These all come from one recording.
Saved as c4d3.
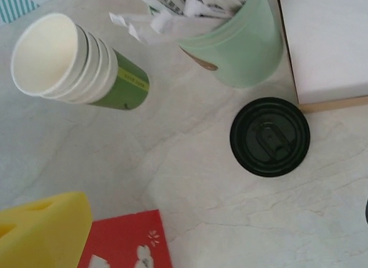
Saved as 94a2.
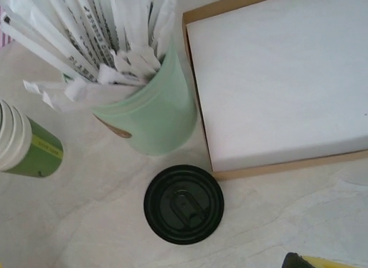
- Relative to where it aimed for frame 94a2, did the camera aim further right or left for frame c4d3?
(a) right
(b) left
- b
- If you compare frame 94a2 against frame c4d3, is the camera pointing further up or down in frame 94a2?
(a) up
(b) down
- a
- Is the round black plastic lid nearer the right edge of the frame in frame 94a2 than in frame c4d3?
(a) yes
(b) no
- b
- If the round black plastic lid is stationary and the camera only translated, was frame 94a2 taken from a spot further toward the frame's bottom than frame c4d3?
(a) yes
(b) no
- b
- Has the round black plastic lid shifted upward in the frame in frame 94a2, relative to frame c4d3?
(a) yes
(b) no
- b
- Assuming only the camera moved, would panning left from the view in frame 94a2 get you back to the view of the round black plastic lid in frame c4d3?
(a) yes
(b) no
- a
